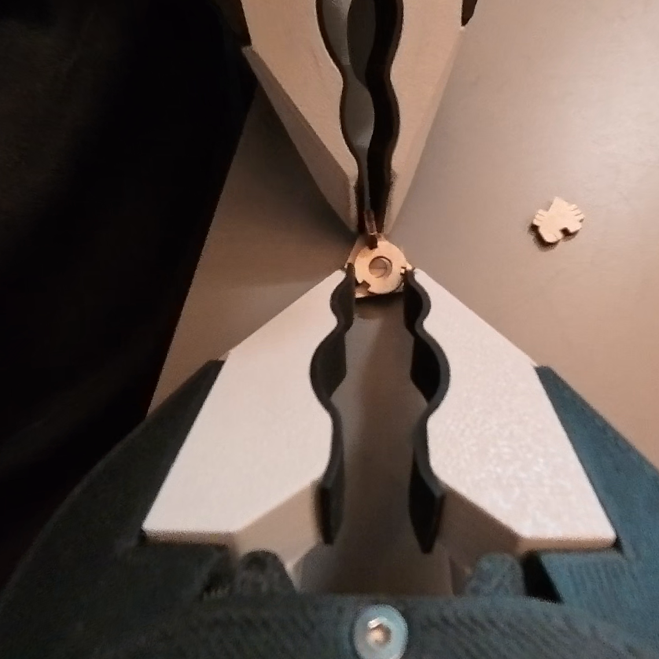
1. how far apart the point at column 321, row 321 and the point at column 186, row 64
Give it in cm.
14.1 cm.
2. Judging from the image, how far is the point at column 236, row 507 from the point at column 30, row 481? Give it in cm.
16.1 cm.
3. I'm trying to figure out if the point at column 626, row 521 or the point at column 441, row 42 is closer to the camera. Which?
The point at column 626, row 521.
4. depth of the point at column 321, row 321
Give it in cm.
10.7 cm.
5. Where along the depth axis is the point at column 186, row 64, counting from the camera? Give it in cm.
18.7 cm.
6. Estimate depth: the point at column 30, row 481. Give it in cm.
19.4 cm.
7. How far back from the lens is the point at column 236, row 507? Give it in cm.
7.0 cm.
